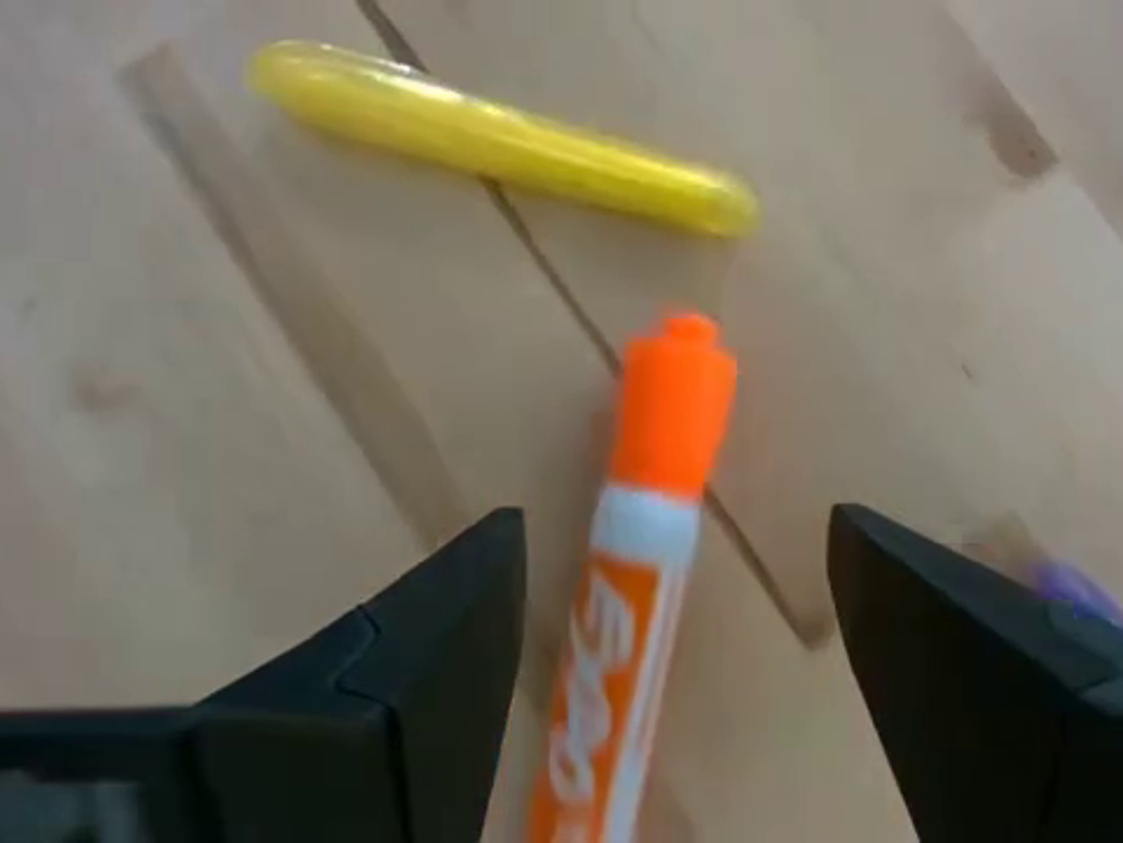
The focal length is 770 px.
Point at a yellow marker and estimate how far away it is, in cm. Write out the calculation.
Pixel: (356, 94)
Endpoints: (252, 67), (754, 206)
Size in the image = √((754 - 252)² + (206 - 67)²) = 521 px
Real size ≈ 9.2 cm
Depth = focal length × real size / size in the image = 770 × 9.2 / 521 = 13.6 cm
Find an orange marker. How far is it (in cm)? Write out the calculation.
Pixel: (679, 366)
Endpoints: (586, 572), (685, 593)
Size in the image = √((685 - 586)² + (593 - 572)²) = 101 px
Real size ≈ 1.6 cm
Depth = focal length × real size / size in the image = 770 × 1.6 / 101 = 12.2 cm
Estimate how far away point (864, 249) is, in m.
0.135
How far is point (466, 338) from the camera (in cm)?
13.4
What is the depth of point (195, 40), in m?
0.137
